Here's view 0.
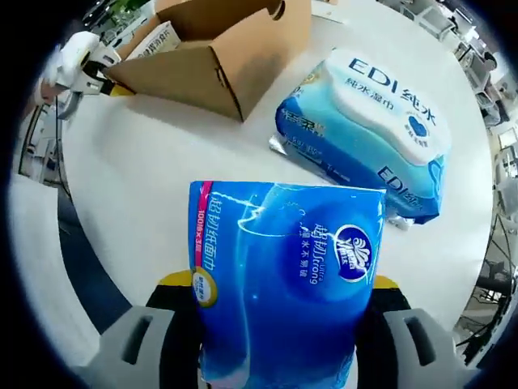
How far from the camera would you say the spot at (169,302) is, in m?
0.062 m
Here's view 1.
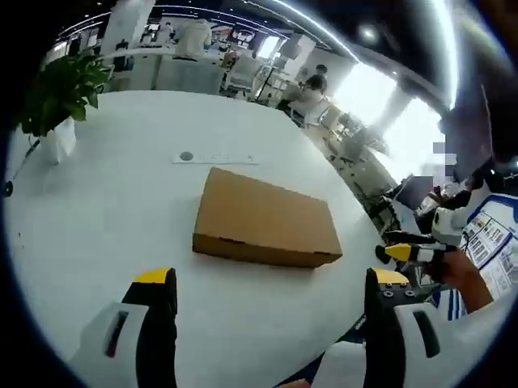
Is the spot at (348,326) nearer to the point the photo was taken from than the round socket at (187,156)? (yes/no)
Yes
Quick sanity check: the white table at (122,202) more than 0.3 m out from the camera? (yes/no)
Yes
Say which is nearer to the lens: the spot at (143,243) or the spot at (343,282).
The spot at (143,243)
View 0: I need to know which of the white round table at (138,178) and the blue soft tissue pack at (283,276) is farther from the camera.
The white round table
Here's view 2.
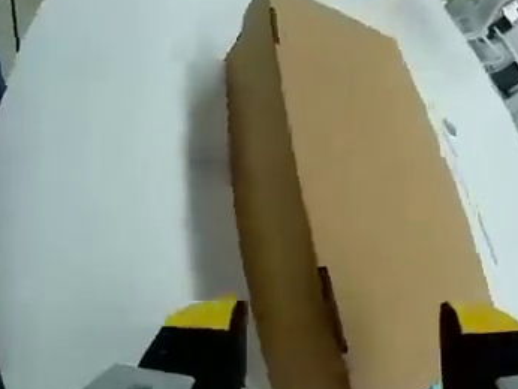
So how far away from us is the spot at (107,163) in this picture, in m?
0.157 m
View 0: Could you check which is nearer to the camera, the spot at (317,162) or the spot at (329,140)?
The spot at (329,140)
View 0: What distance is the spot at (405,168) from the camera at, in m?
0.078 m
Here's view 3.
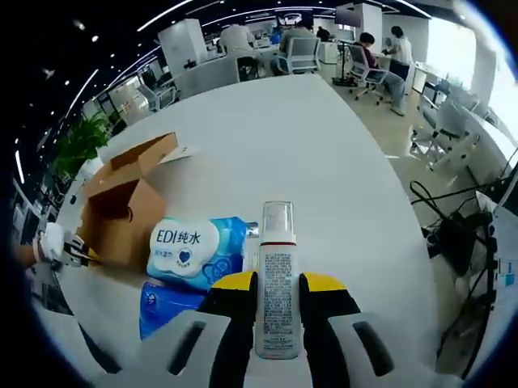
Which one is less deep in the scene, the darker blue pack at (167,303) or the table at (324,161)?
The darker blue pack
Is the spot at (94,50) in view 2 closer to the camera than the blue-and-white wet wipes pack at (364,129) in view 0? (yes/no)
No
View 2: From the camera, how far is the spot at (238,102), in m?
0.191 m
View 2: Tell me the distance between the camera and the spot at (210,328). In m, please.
0.086 m
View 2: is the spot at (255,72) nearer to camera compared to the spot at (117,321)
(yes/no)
No
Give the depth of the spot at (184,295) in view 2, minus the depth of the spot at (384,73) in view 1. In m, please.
-2.702 m
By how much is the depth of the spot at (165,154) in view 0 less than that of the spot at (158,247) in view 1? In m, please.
0.209 m
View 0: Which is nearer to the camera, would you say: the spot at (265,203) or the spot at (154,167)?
The spot at (265,203)
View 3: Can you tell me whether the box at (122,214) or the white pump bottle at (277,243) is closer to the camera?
The white pump bottle
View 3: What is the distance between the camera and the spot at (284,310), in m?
0.086 m
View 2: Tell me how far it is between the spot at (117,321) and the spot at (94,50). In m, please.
0.148 m
